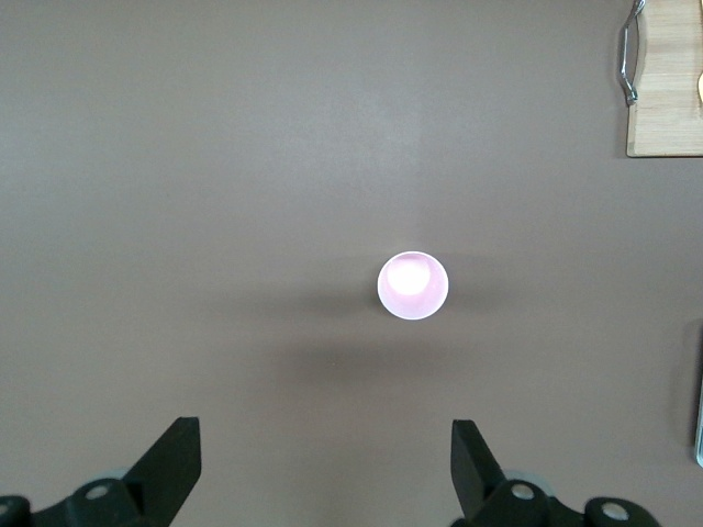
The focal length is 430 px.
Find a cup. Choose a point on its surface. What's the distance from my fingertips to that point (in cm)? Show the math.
Where the fingertips would meet: at (328, 429), depth: about 16.4 cm
Cup: at (413, 284), depth: about 54.0 cm
Ahead = object depth - fingertip depth = 54.0 - 16.4 = 37.6 cm
Right of the fingertips: about 8.4 cm
Down from the fingertips: about -4.1 cm
Straight-line distance = sqrt(ahead^2 + right^2 + down^2) = sqrt(37.6^2 + 8.4^2 + (-4.1)^2) = 38.7 cm
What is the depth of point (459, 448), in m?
0.138
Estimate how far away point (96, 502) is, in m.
0.099
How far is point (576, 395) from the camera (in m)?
0.563
